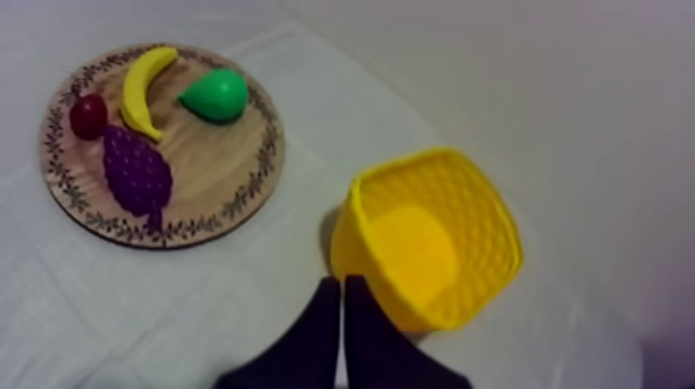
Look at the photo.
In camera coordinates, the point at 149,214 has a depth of 0.362 m.
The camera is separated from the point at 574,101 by 0.540 m.
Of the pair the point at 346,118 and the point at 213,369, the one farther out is the point at 346,118.
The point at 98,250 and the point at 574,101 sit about 0.651 m from each other.
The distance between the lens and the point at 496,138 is 0.632 m.
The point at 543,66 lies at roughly 0.538 m from the camera.
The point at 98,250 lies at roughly 0.333 m from the camera.
